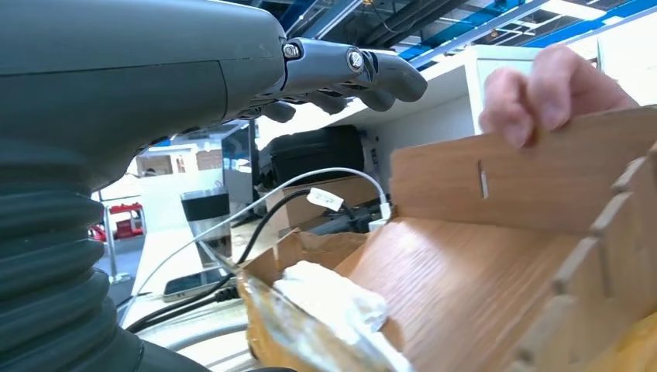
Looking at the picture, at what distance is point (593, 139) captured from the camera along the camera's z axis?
6.52 inches

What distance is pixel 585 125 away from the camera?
0.168 metres

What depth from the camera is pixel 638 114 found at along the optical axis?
150mm

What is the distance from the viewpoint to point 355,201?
2.495 feet

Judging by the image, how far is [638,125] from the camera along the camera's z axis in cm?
15.1
